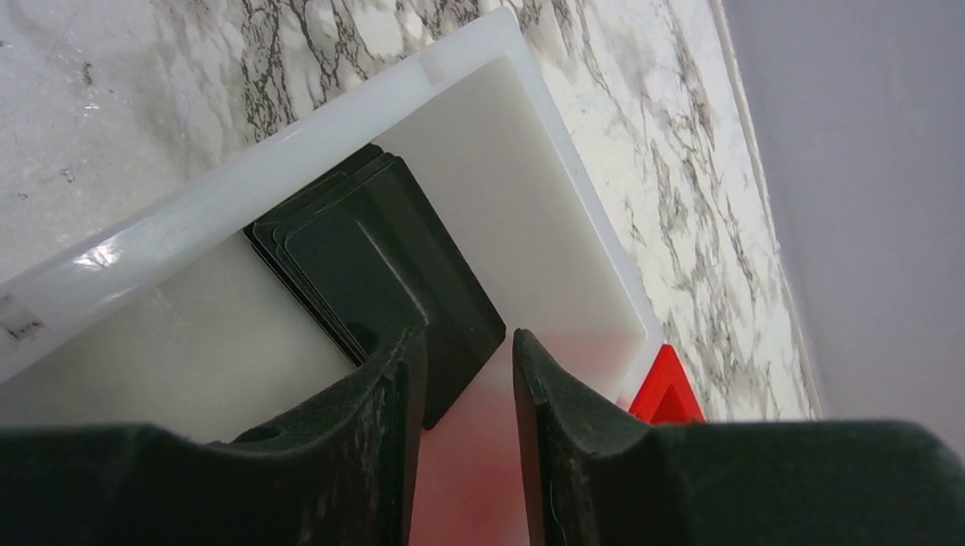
range to the white bin at (535, 171) from gripper tips (cm): 5.4
